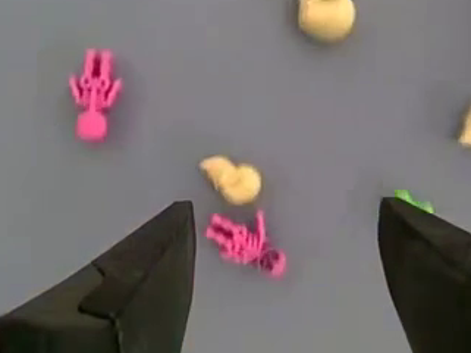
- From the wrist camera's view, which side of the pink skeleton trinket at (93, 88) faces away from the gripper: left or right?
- Left.
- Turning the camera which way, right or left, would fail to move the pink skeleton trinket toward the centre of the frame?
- Right.
